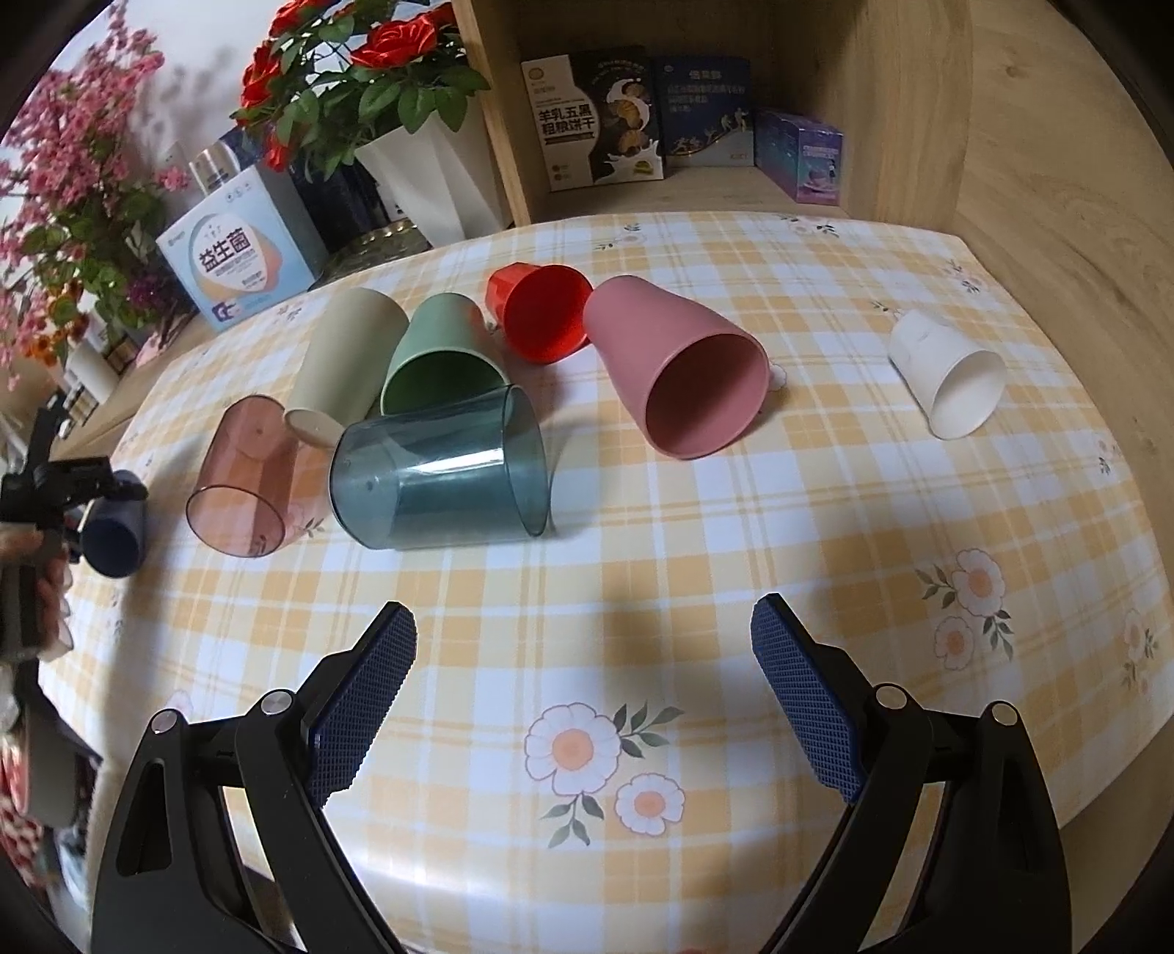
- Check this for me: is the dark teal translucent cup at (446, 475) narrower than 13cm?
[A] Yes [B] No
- [A]
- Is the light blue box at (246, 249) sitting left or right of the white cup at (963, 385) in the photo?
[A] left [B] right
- [A]
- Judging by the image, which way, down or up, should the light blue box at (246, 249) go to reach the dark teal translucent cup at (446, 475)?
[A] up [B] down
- [B]
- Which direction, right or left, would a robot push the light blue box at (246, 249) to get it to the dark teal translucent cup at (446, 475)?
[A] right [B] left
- [A]
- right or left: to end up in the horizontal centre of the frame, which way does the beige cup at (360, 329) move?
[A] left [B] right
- [B]
